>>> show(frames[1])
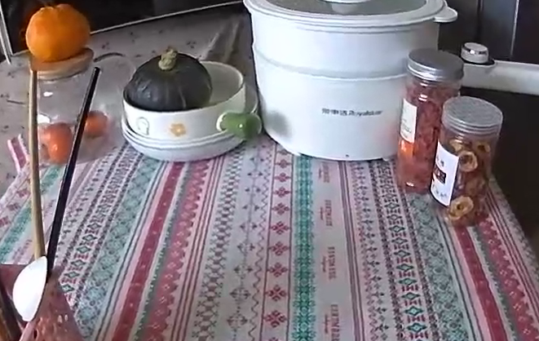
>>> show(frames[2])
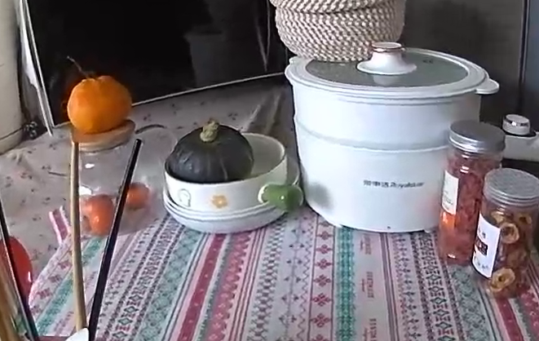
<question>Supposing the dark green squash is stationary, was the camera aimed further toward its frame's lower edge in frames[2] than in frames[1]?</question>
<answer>no</answer>
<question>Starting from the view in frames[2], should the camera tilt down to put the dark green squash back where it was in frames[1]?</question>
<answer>yes</answer>
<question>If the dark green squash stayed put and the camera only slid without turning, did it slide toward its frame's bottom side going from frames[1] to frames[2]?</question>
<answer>no</answer>
